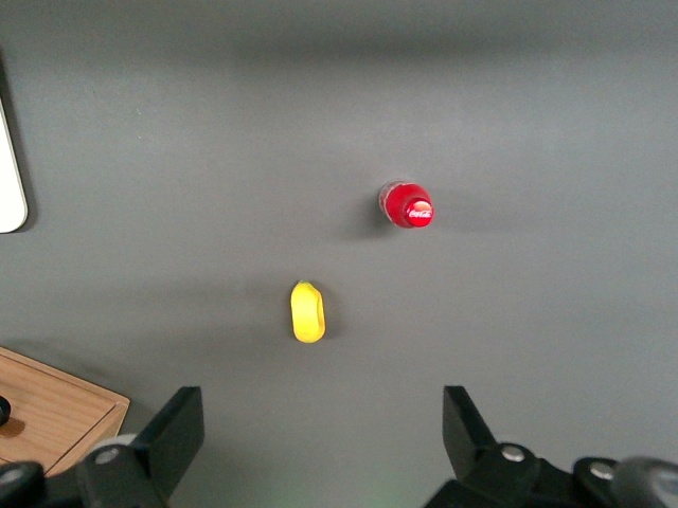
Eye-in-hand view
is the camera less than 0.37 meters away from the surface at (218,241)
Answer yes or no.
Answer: no
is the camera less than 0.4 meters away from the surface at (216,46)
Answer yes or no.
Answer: no
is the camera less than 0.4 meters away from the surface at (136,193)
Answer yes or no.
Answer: no
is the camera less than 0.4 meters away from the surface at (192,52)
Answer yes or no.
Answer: no
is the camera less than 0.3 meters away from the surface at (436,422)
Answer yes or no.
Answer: no
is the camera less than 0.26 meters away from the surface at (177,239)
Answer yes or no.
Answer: no
